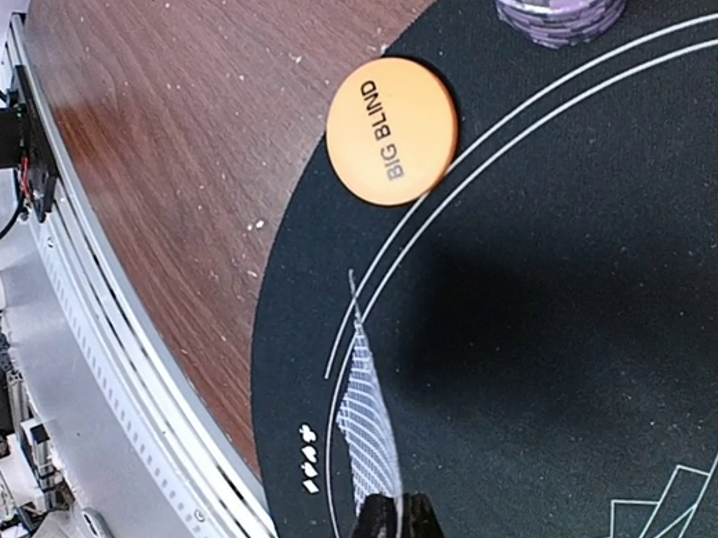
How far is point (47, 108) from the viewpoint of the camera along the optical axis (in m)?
0.357

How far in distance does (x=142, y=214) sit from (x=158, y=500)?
0.250 m

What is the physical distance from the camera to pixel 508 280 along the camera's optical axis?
0.136m

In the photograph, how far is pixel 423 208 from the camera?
14.9 centimetres

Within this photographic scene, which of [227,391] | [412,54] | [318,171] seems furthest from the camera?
[227,391]

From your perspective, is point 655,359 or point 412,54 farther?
point 412,54

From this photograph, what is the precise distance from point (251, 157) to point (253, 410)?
124 millimetres

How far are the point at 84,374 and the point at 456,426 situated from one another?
0.377 meters

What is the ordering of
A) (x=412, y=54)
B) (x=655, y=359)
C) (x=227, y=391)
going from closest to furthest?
(x=655, y=359) < (x=412, y=54) < (x=227, y=391)

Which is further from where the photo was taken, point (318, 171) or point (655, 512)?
point (318, 171)

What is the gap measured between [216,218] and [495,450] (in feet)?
0.524

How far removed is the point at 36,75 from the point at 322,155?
1.347 feet

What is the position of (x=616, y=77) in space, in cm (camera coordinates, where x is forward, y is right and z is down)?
(10.6, 6.9, -5.2)

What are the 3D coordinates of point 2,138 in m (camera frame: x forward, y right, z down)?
(0.350, -0.346, -0.122)

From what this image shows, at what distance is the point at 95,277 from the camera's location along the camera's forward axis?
32.8 cm

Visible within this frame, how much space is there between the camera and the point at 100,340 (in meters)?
0.339

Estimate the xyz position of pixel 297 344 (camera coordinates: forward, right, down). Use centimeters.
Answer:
(19.7, -2.6, 3.2)

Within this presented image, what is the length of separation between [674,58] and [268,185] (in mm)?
156

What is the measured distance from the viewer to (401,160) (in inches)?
5.73

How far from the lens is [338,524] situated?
8.25 inches

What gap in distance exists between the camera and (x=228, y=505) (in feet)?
0.908

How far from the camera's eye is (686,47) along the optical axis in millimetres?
92

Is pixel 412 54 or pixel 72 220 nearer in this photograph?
pixel 412 54
